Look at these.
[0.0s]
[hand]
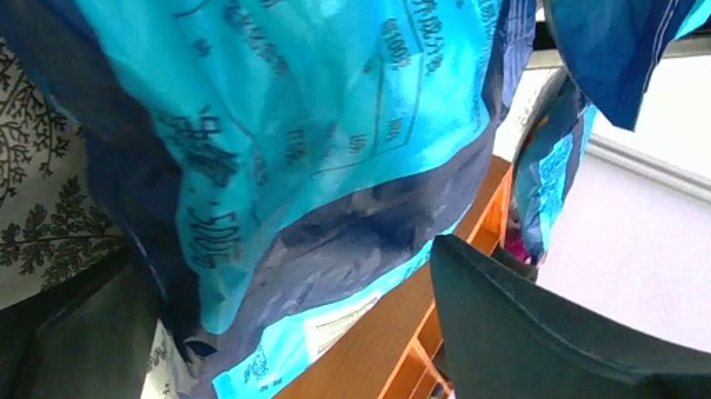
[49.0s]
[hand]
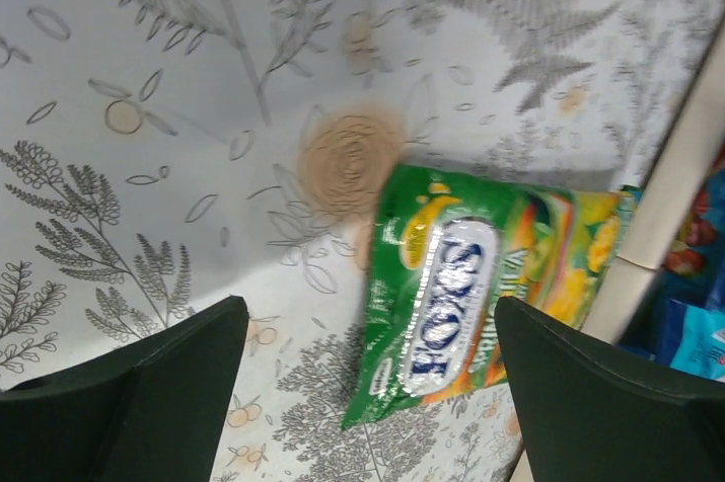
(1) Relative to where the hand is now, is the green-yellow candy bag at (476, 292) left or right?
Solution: right
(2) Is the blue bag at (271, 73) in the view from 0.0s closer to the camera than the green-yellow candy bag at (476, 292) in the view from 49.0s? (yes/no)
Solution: Yes.
